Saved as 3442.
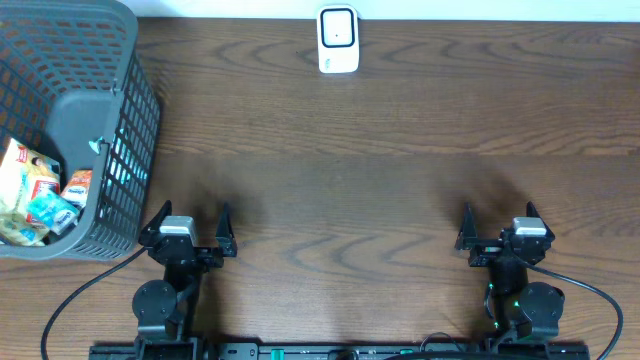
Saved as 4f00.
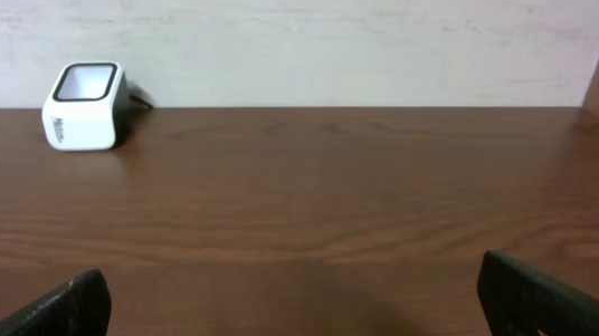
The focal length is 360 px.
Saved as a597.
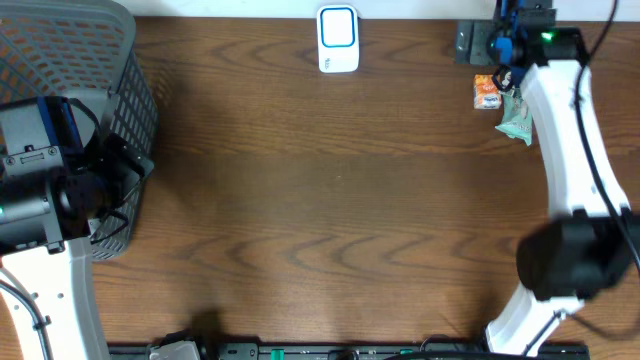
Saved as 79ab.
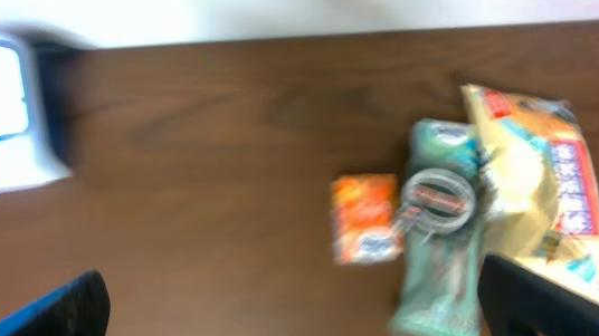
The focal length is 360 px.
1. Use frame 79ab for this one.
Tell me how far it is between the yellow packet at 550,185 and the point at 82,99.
45.0 centimeters
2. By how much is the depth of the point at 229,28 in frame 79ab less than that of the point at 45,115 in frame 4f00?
5.9 centimeters
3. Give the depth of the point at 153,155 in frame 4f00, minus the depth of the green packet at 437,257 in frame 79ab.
14.5 centimeters
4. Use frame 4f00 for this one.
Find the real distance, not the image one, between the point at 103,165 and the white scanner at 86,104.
8.1 centimeters
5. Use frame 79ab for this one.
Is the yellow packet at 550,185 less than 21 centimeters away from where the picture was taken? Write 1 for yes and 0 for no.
0
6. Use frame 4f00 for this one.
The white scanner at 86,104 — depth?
44.0 centimeters
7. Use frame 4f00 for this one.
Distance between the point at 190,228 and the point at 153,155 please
15.8 centimeters
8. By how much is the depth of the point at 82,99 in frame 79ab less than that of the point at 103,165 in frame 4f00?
6.5 centimeters
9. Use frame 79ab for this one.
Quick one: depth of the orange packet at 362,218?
33.0 centimeters
